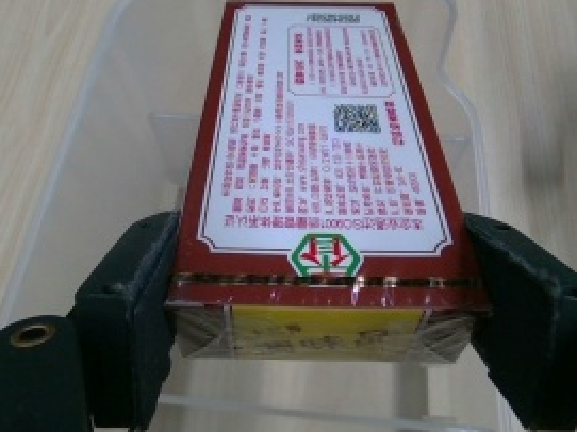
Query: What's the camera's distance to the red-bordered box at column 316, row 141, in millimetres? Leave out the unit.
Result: 98
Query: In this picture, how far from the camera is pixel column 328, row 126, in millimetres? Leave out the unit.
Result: 101
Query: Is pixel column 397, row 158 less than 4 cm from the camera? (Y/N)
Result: N
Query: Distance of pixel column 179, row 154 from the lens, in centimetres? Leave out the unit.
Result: 20.9
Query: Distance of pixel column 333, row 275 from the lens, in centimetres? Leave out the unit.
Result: 7.8
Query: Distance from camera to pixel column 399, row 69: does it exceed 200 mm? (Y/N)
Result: N
